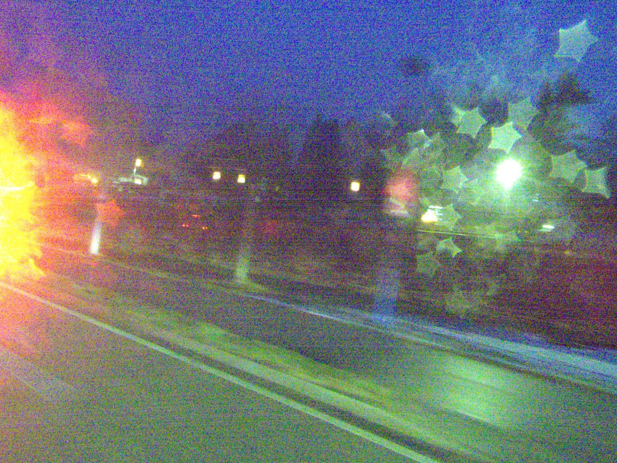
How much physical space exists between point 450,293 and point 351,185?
2923 centimetres

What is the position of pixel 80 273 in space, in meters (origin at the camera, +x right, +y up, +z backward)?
(-5.05, -0.91, -8.49)

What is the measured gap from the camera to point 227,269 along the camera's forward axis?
18.0 metres

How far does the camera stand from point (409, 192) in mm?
7588

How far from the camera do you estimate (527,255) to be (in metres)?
14.4

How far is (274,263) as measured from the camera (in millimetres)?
17456

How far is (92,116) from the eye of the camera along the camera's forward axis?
40.7 feet

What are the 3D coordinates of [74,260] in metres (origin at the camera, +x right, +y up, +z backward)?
(-6.65, -0.79, -10.88)

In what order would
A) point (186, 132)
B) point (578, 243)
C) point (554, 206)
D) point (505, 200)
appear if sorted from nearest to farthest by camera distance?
point (186, 132) < point (578, 243) < point (554, 206) < point (505, 200)

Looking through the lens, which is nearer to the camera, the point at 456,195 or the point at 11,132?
the point at 11,132

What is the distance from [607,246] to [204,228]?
664 inches

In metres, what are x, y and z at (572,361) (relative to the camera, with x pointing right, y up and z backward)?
(5.53, -2.62, -7.83)

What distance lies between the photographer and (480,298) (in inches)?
575

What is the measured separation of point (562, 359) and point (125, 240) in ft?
64.1

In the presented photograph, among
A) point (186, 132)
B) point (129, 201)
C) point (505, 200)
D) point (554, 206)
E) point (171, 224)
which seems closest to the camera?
point (186, 132)

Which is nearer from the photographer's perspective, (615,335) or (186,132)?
(186,132)

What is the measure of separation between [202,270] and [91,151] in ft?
18.0

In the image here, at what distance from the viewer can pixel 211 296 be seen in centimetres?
820

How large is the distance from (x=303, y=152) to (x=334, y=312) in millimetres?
4523

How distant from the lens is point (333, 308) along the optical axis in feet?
32.4

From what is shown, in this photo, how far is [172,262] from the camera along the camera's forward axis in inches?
682

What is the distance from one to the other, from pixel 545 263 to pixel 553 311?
170 cm
